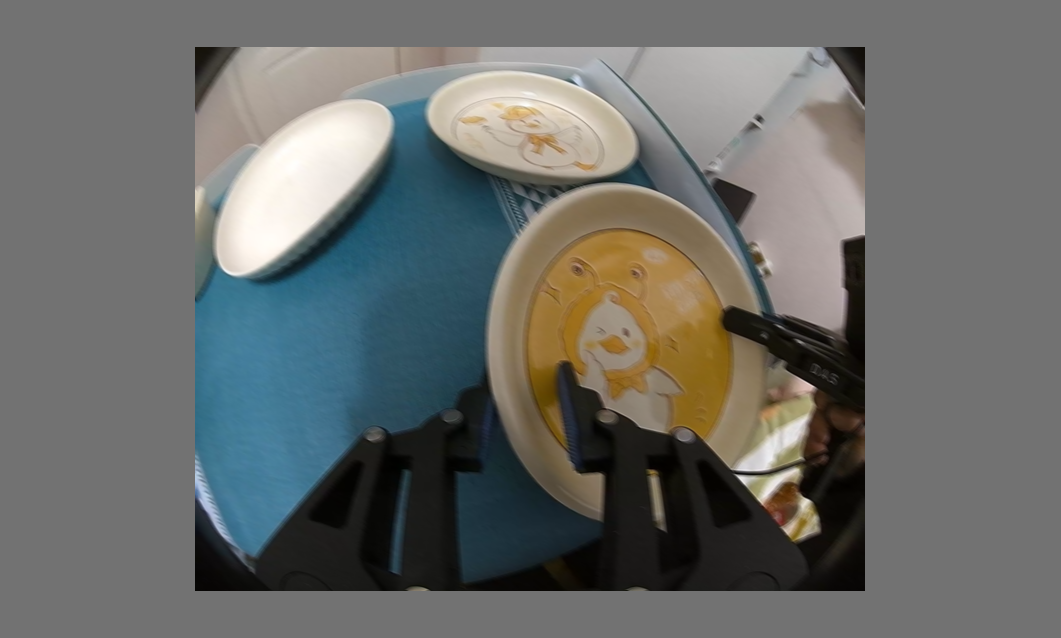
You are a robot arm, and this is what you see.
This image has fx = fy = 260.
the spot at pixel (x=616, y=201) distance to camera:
13 centimeters
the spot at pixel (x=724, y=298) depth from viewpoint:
14 centimeters
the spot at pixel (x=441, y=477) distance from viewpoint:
5 centimeters
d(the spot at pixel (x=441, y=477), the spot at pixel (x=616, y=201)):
15 centimeters
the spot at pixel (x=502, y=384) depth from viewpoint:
9 centimeters
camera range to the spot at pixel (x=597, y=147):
19 centimeters
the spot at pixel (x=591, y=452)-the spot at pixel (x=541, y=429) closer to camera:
the spot at pixel (x=591, y=452)
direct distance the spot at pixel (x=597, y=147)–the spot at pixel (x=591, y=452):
23 centimeters
